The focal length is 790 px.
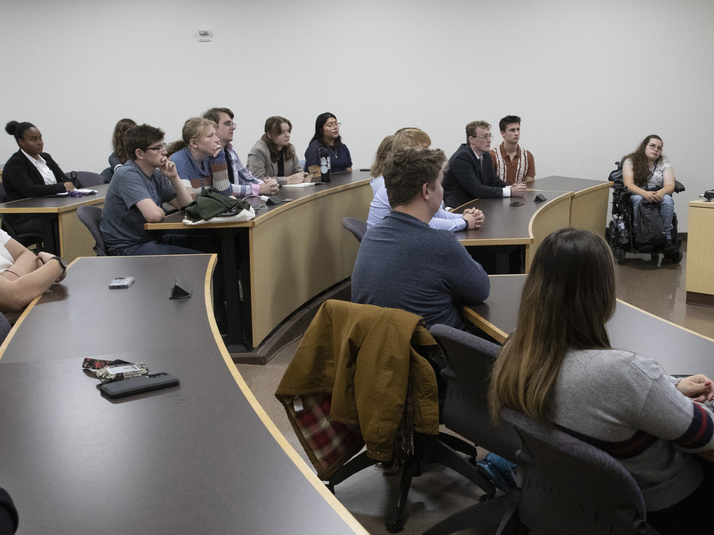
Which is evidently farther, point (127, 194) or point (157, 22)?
point (157, 22)

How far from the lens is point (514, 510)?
2175 mm

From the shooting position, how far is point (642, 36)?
307 inches

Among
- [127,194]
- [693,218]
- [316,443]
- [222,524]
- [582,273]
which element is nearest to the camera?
[222,524]

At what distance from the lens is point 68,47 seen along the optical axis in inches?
318

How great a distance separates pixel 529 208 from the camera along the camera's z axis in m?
5.09

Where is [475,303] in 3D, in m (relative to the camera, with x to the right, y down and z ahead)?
(0.41, 0.12, 2.72)

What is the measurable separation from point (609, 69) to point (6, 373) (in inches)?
281

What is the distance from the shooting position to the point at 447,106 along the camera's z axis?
318 inches

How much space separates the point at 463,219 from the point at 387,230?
1.55 meters

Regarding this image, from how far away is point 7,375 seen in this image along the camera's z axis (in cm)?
202

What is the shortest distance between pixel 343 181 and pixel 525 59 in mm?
2824

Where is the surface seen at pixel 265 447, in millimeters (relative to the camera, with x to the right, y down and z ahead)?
(-176, 349, 1553)

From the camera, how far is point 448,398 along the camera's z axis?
93.6 inches

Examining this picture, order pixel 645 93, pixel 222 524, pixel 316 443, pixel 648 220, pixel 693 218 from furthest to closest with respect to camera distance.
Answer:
pixel 645 93 > pixel 648 220 > pixel 693 218 > pixel 316 443 > pixel 222 524

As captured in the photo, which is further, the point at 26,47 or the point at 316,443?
the point at 26,47

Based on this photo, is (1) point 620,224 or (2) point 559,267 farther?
(1) point 620,224

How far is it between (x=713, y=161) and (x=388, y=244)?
639cm

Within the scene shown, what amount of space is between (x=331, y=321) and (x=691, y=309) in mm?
3665

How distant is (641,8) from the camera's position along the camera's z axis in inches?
305

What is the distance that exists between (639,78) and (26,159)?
18.8 feet

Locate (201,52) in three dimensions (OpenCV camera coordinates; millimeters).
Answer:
(-1549, -2153, 8046)

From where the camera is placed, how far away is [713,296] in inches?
206
